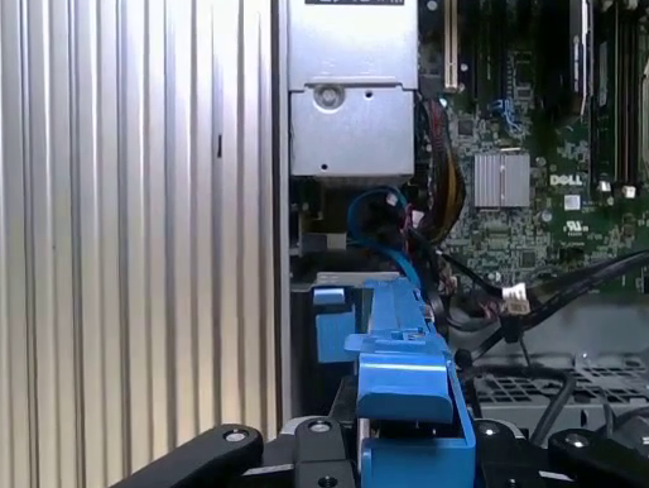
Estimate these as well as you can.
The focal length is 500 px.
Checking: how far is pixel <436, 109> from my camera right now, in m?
Around 0.318 m
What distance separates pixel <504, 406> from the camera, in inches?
Around 12.6 in
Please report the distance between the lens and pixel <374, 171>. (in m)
Around 0.253 m
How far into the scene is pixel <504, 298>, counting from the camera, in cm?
Around 27.7 cm
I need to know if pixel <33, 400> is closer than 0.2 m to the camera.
No
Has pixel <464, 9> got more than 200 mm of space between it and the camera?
Yes
